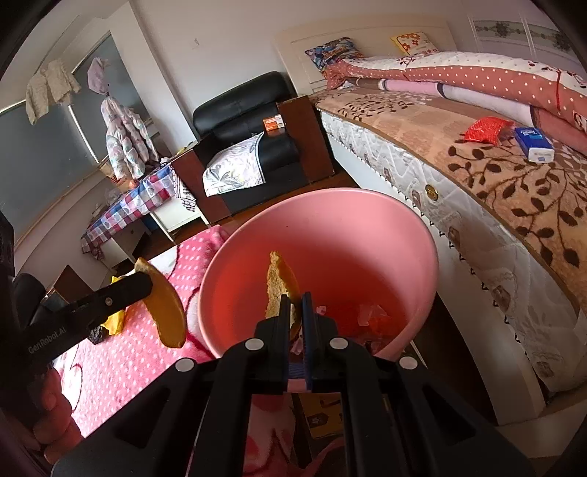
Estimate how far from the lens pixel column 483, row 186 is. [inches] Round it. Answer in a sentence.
Pixel column 483, row 186 is at a depth of 9 in.
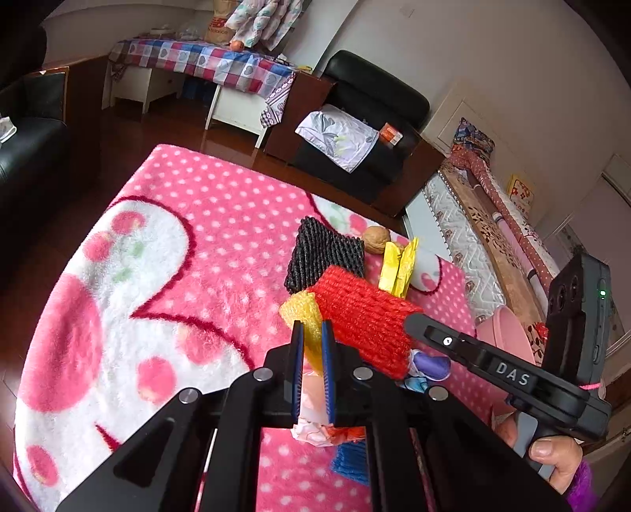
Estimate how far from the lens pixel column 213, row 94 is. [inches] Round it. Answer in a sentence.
Pixel column 213, row 94 is at a depth of 54 in.
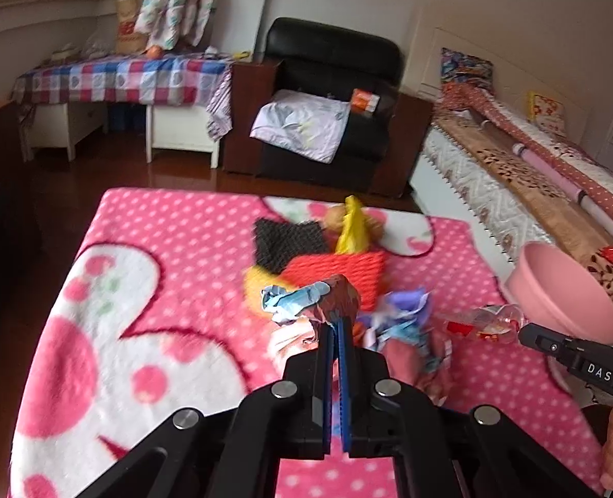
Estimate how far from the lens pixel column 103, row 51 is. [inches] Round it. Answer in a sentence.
Pixel column 103, row 51 is at a depth of 51 in.
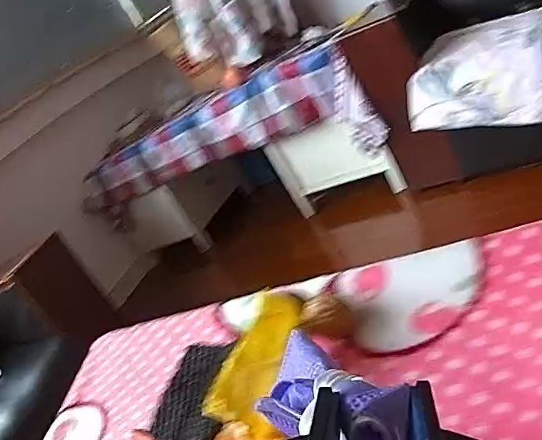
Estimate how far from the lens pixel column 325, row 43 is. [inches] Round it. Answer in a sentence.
Pixel column 325, row 43 is at a depth of 58 in.
